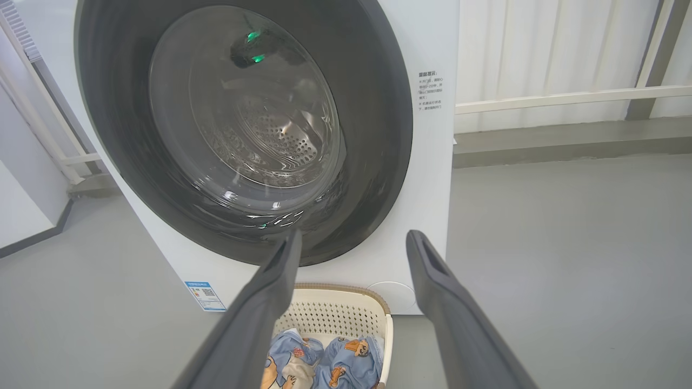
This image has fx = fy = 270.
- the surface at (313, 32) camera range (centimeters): 30
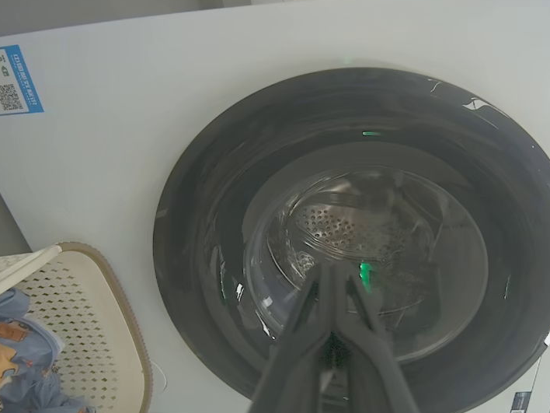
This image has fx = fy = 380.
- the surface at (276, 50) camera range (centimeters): 37
